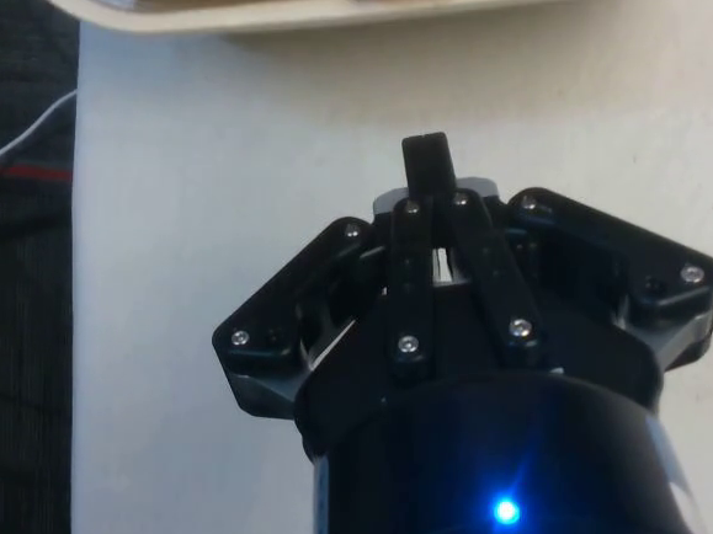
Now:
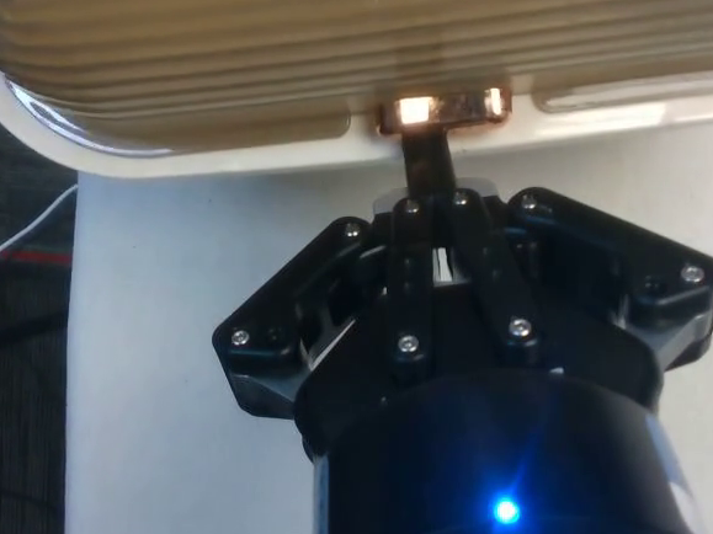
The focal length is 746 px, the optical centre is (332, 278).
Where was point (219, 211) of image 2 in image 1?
[213, 82]
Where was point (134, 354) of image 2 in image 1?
[135, 218]
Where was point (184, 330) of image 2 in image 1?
[180, 195]
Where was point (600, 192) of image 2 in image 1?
[563, 64]
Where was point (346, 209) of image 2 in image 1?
[331, 81]
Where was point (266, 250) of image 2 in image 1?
[256, 120]
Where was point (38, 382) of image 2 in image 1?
[32, 294]
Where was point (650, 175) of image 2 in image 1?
[609, 48]
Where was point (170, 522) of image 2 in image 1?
[170, 371]
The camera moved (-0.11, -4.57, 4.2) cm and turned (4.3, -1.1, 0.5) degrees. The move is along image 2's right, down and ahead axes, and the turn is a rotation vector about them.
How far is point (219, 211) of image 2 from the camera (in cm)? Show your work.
Same point in image 1: (213, 82)
Lens distortion: small
With the camera's turn undone = (213, 82) rotated by (-4.3, 1.1, -0.5) degrees = (228, 142)
Parallax in y = 142 - 211 = -69 px
Pixels from centre = 142 - 278 = -136 px
Depth = (focal length × move down - pixels from centre × move ahead) / parallax = (746 × (-4.57) - (-136) × 4.2) / (-69) = (-3409.22 - (-571.2)) / (-69) = -2838.02 / (-69) = 41.1 cm
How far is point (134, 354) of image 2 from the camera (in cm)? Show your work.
Same point in image 1: (135, 218)
Lens distortion: small
With the camera's turn undone = (135, 218) rotated by (-4.3, 1.1, -0.5) degrees = (151, 276)
Parallax in y = 276 - 354 = -78 px
Pixels from centre = 276 - 278 = -2 px
Depth = (focal length × move down - pixels from centre × move ahead) / parallax = (746 × (-4.57) - (-2) × 4.2) / (-78) = (-3409.22 - (-8.4)) / (-78) = -3400.82 / (-78) = 43.6 cm
